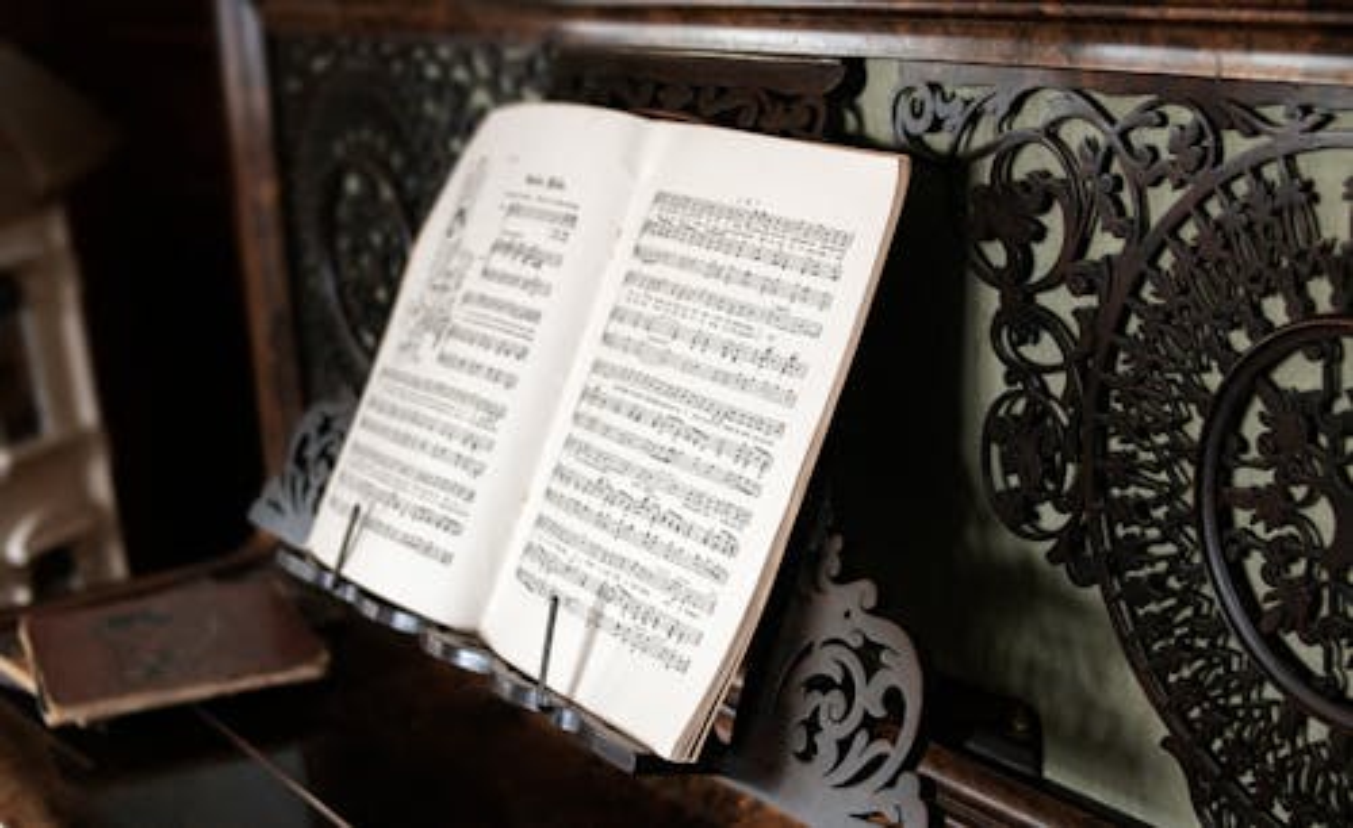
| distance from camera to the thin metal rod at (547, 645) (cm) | 110.3 |
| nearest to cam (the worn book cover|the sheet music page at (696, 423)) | sheet music page |
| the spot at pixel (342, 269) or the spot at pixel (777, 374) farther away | spot at pixel (342, 269) |
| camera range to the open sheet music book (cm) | 112.2 |
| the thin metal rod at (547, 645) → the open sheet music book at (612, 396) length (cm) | 12.1 |
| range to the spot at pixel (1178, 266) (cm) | 100.0 |
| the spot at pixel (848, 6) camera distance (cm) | 107.4 |
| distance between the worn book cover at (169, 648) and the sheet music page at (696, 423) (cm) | 37.1 |
